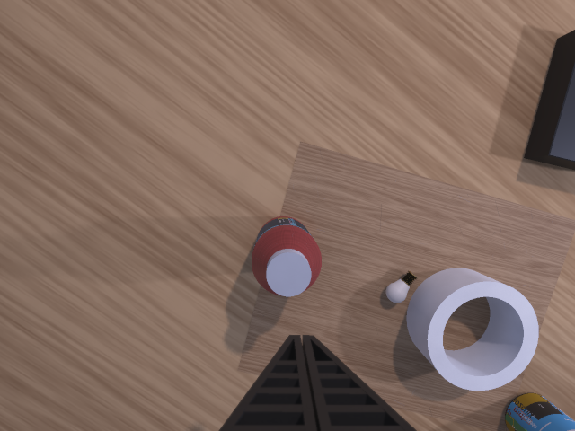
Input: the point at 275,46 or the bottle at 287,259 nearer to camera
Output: The bottle at 287,259.
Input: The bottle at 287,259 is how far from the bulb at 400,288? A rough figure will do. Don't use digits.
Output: Sixteen centimetres.
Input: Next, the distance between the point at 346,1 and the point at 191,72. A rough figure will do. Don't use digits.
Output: Sixteen centimetres.
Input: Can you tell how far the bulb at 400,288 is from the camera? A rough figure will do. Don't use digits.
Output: Thirty-three centimetres.
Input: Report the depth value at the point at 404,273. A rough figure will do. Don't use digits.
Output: Thirty-five centimetres.
